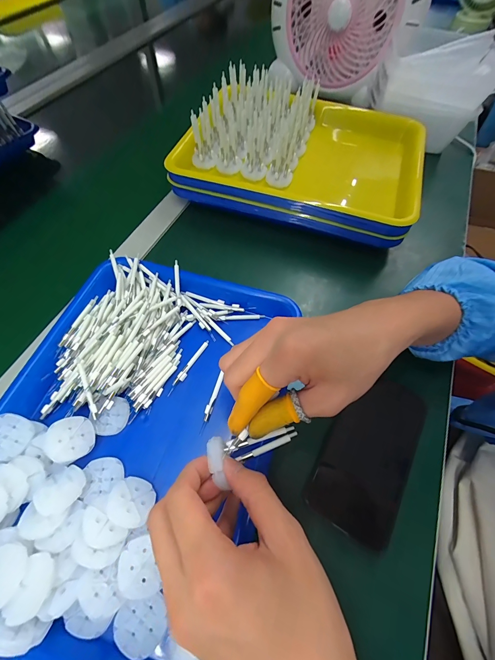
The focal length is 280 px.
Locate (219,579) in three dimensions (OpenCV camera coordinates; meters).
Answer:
(-0.013, 0.115, 0.130)

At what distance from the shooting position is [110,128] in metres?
1.387

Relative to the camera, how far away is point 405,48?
412mm

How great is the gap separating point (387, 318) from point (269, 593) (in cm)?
18.5

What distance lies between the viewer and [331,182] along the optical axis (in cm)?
57.6

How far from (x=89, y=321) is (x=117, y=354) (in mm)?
57

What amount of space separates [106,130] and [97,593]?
178.1 centimetres

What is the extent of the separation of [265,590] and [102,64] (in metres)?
1.611

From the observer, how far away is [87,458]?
0.245 meters

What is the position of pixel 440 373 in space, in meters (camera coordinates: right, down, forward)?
(0.194, 0.044, 0.283)

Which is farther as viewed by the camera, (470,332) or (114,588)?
(470,332)

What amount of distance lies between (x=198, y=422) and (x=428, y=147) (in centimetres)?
53.8

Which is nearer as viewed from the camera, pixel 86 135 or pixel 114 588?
pixel 114 588

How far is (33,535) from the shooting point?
0.205 metres

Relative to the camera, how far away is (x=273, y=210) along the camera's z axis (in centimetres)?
37.3

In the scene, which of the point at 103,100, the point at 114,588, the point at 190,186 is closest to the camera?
the point at 114,588

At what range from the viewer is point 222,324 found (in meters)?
0.322

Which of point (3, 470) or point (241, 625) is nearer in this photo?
point (241, 625)

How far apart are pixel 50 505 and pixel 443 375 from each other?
0.361 m

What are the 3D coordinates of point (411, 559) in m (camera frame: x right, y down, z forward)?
(0.146, 0.205, 0.251)

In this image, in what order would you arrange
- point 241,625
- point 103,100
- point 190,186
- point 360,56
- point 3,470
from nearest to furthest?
1. point 241,625
2. point 3,470
3. point 190,186
4. point 360,56
5. point 103,100

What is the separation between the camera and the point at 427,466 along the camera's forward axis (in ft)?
0.889

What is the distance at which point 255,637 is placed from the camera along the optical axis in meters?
0.125
